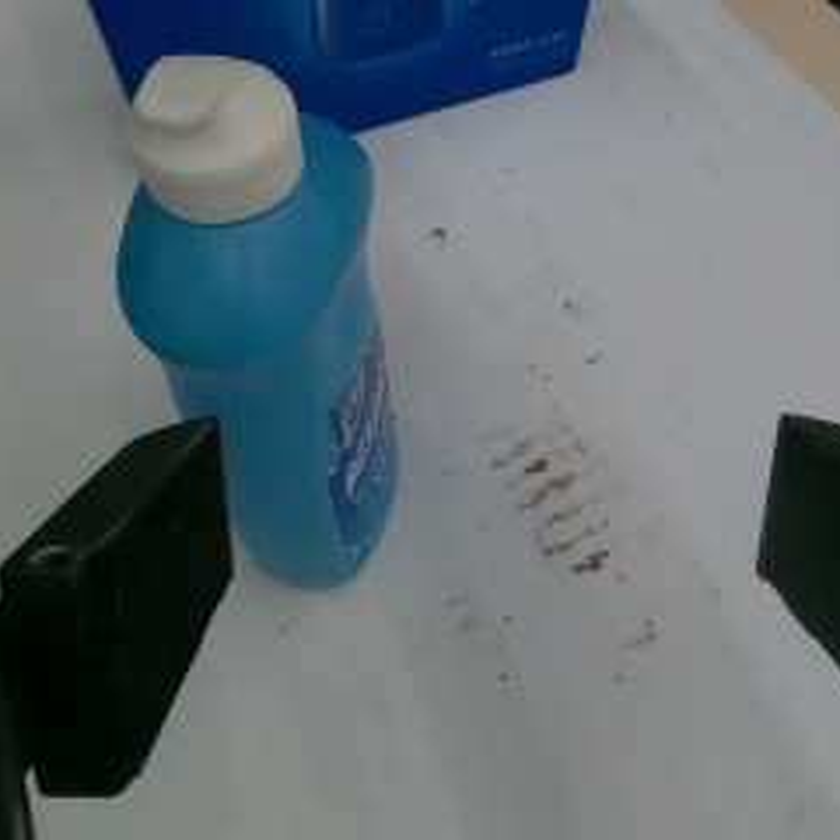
### Cropping away the half of the image without the white cap at (x=211, y=124), which half would be kept, left or right?
Left.

### Is the bottle at (x=243, y=281) lost if only the right half of the frame is kept?
Yes.

